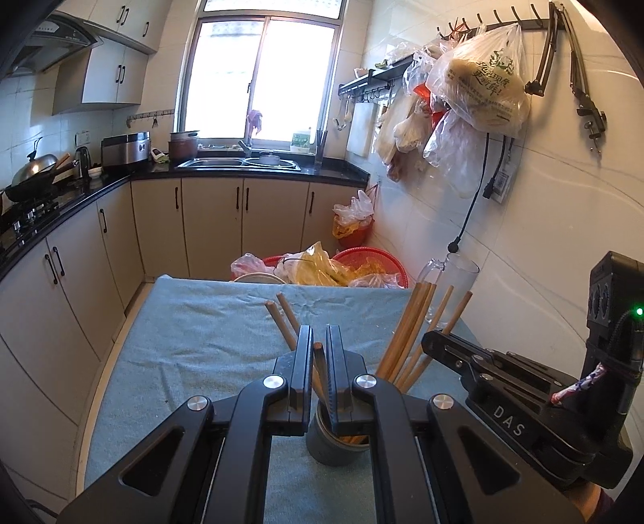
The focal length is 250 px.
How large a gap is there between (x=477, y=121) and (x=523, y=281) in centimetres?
40.2

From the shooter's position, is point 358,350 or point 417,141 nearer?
point 358,350

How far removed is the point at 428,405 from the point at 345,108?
73.38 inches

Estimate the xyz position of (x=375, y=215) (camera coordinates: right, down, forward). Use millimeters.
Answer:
(294, -284, 1288)

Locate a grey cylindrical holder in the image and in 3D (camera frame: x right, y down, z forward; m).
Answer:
(337, 446), at (0.016, 0.166, 0.190)

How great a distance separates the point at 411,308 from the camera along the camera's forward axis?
0.24 meters

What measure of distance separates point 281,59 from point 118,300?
1991 mm

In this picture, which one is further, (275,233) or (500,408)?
(275,233)

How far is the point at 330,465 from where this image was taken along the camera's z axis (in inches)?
9.06

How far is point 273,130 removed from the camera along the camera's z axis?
1.67m

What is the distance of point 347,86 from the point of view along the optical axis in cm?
133.4

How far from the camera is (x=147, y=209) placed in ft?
3.90

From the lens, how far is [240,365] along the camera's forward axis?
0.34 metres

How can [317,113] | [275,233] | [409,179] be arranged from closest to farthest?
[409,179] → [275,233] → [317,113]

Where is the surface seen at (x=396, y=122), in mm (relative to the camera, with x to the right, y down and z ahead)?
(323, -625, 891)

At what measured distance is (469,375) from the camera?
0.11 meters

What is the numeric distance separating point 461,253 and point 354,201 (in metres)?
0.65

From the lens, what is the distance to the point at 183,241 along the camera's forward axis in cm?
136.1
